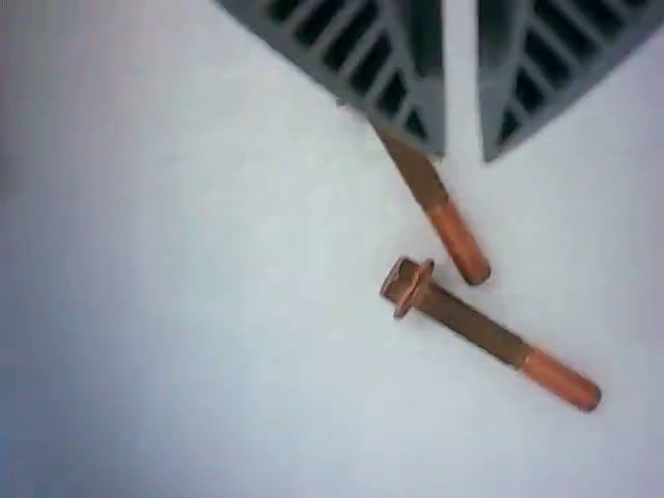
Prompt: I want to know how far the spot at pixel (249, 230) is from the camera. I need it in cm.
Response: Approx. 32.5 centimetres

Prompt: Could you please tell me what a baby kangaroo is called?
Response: A joey

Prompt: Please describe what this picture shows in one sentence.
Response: Two copper-coloured flanged bolts lie on a plain white surface, with the dark ribbed fingers of a gripper at the top partly covering one of them.

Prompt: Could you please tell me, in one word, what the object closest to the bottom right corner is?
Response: Bolt

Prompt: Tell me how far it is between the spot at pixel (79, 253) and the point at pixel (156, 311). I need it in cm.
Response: Approx. 7.0 centimetres

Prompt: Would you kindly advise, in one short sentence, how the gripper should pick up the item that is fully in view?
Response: Close the jaws across the middle of its shaft, then lift it gently.

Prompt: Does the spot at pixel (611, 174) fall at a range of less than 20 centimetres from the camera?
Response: No

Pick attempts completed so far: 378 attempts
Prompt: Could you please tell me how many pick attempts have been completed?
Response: 378 attempts

